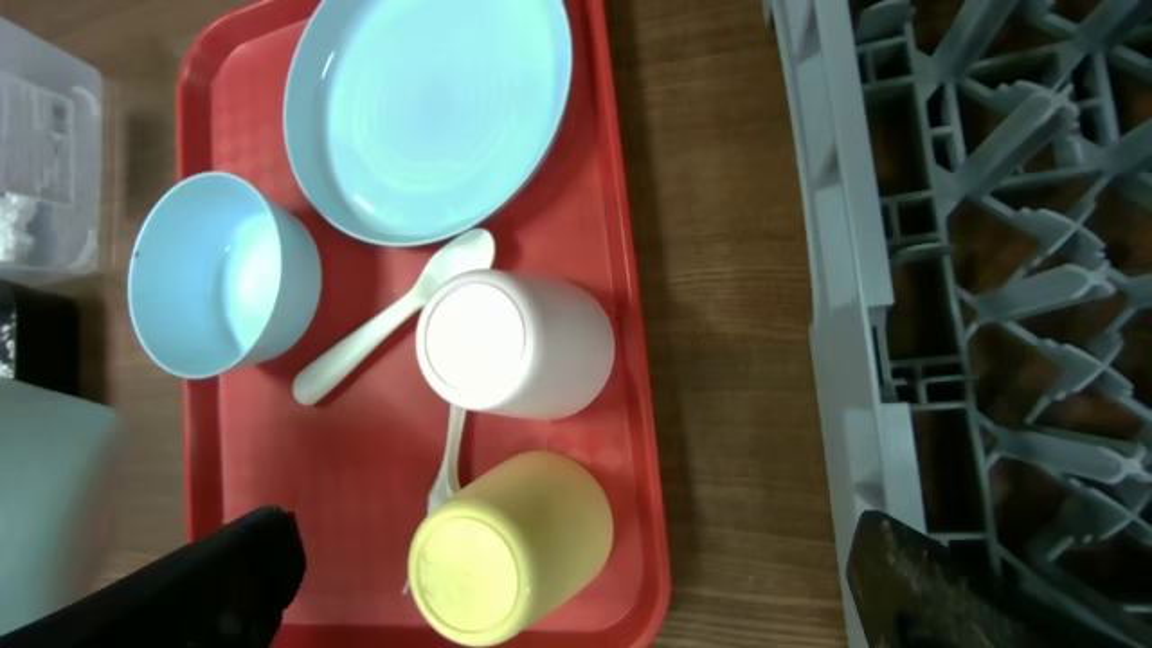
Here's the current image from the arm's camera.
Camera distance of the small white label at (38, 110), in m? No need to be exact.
0.39 m.

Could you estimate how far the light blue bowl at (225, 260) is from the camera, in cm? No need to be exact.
38 cm.

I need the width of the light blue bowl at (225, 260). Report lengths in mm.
118 mm.

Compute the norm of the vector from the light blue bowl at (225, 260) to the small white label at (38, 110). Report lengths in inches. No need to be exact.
7 in.

